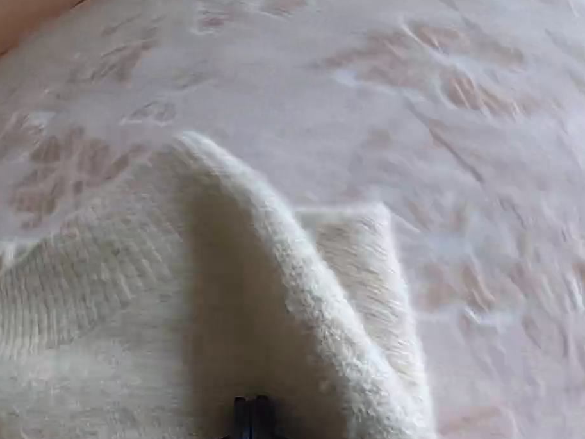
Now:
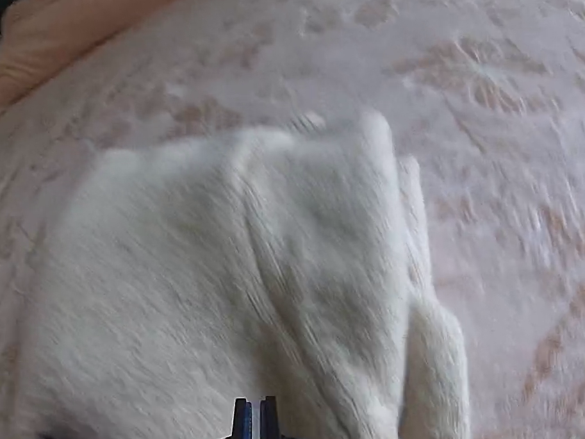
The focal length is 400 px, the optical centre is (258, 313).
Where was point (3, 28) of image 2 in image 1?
out of view
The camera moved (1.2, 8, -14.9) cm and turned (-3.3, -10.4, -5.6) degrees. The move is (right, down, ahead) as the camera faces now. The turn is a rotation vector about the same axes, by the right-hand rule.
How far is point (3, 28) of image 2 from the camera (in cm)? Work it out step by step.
Same point in image 1: out of view, so can't triangulate
Depth by eye: about 78.1 cm
